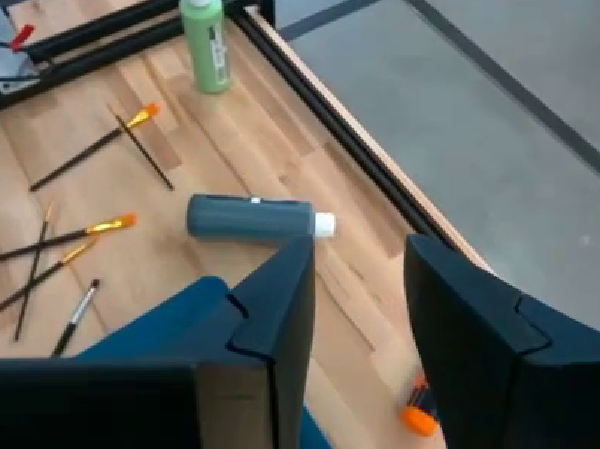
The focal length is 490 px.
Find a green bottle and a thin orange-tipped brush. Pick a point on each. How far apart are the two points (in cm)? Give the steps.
Green bottle: at (202, 6), depth ≈ 56.3 cm
Thin orange-tipped brush: at (152, 108), depth ≈ 65.5 cm
Difference across the image ≈ 13.8 cm
Depth difference = 65.5 - 56.3 = 9.2 cm
Total distance = √(difference across the image² + depth difference²) = √(13.8² + 9.2²) = 16.6 cm
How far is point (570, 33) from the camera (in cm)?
210.9
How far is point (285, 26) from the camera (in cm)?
202.0
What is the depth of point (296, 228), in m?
0.539
